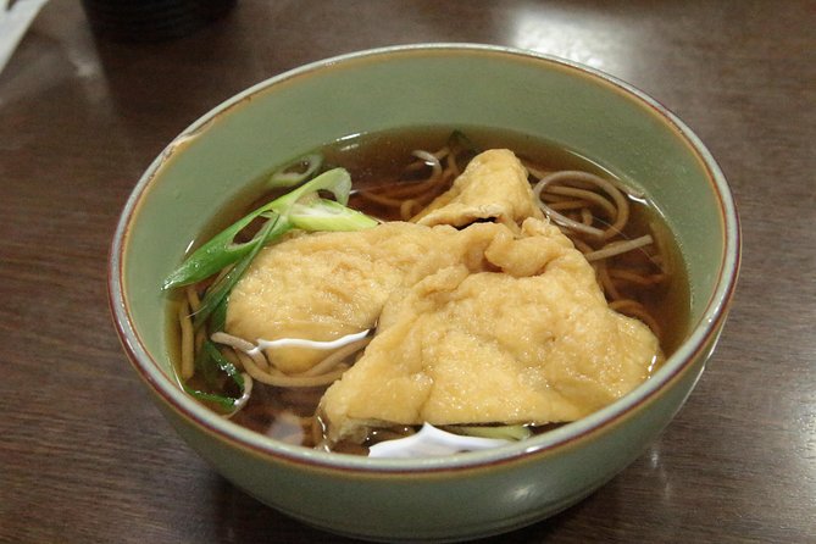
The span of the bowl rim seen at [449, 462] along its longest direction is 15.0cm.
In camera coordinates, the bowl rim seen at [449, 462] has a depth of 27.3cm.
